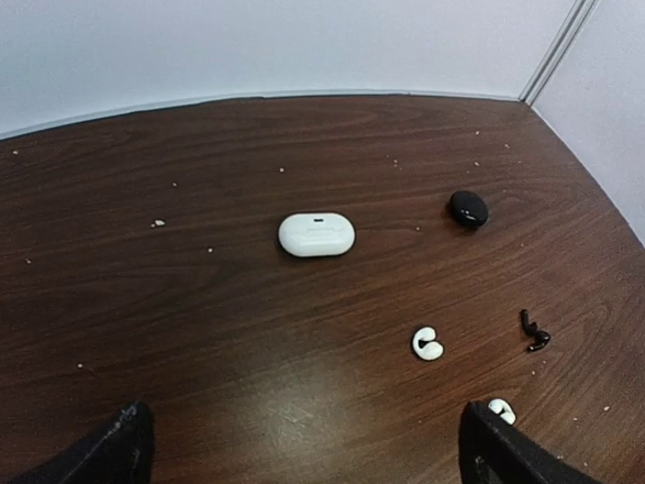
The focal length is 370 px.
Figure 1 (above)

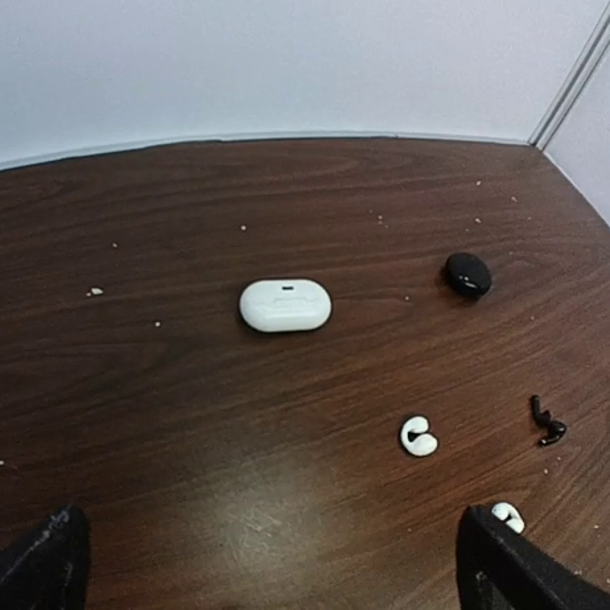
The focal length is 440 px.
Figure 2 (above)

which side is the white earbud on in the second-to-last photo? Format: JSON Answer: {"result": "right"}
